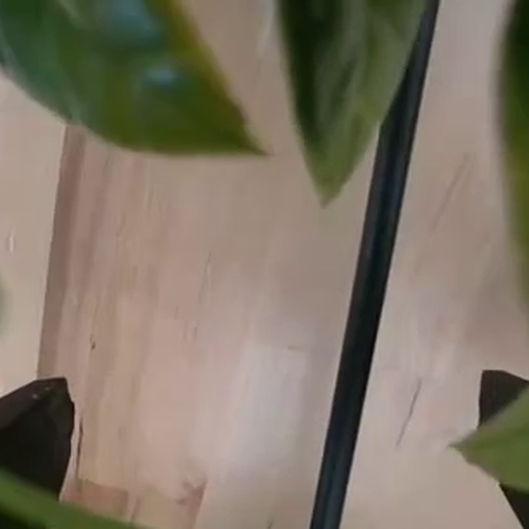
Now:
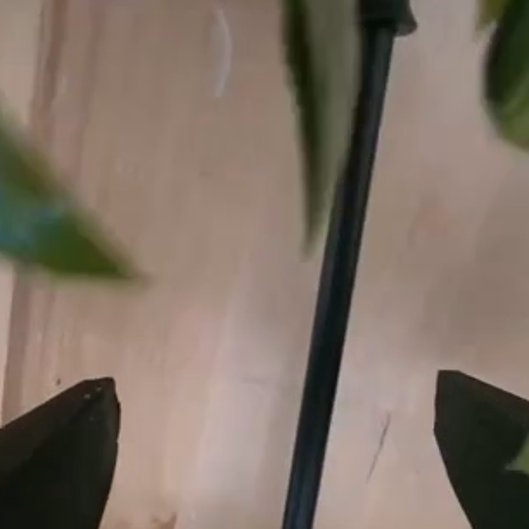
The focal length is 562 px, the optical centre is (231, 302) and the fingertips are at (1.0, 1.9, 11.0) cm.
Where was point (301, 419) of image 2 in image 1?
[336, 397]
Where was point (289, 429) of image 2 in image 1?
[323, 400]
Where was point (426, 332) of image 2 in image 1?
[458, 301]
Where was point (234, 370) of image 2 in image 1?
[267, 337]
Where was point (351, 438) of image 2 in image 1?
[382, 405]
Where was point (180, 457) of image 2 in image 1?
[212, 422]
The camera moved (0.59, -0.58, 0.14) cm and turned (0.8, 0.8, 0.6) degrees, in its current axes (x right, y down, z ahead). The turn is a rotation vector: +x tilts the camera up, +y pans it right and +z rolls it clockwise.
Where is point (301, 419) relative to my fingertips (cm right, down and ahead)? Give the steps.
Same point in image 1: (336, 397)
Lens distortion: small
With the camera's turn undone = (336, 397) rotated by (-0.8, -0.8, -0.6) degrees = (329, 404)
Parallax in x = 329 - 301 = 28 px
Pixels from centre = 329 - 231 = 98 px
Depth = (focal length * move right - pixels from centre * move ahead) / parallax = (562 * 0.59 - 98 * 0.14) / 28 = (331.58 - 13.72) / 28 = 317.86 / 28 = 11.4 cm
Right of the camera = (x - centre x) * depth / focal length = (301 - 231) * 11.4 / 562 = 1.4 cm
Down from the camera = (y - centre y) * depth / focal length = (419 - 302) * 11.4 / 562 = 2.4 cm
From the fingertips = (right, down, depth) - fingertips = (1.4, 2.4, 11.4) - (1.0, 1.9, 11.0) = (0.4, 0.5, 0.4) cm
Between the fingers? yes
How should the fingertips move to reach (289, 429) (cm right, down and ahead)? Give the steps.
Same point in image 1: (323, 400)
Lens distortion: small
With the camera's turn undone = (323, 400) rotated by (-0.8, -0.8, -0.6) degrees = (316, 407)
Parallax in x = 316 - 289 = 27 px
Pixels from centre = 316 - 231 = 85 px
Depth = (focal length * move right - pixels from centre * move ahead) / parallax = (562 * 0.59 - 85 * 0.14) / 27 = (331.58 - 11.9) / 27 = 319.68 / 27 = 11.8 cm
Right of the camera = (x - centre x) * depth / focal length = (289 - 231) * 11.8 / 562 = 1.2 cm
Down from the camera = (y - centre y) * depth / focal length = (429 - 302) * 11.8 / 562 = 2.7 cm
From the fingertips = (right, down, depth) - fingertips = (1.2, 2.7, 11.8) - (1.0, 1.9, 11.0) = (0.2, 0.8, 0.8) cm
Between the fingers? maybe
